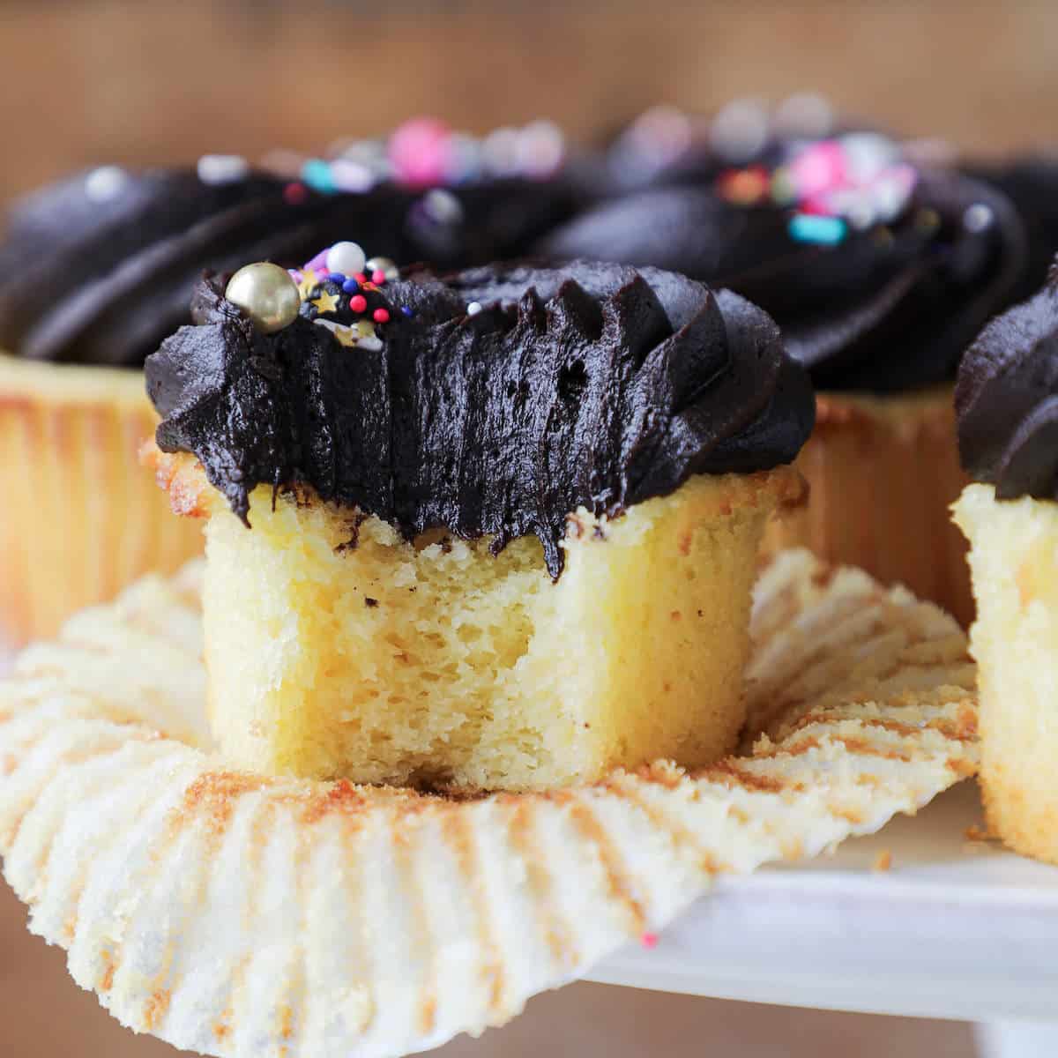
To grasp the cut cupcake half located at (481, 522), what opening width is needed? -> ~6.0 cm.
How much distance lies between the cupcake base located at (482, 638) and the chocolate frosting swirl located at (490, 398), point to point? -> ~2.6 cm.
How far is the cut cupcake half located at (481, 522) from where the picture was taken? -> ~22.1 cm.
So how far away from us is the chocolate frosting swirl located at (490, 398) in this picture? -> ~21.8 cm.
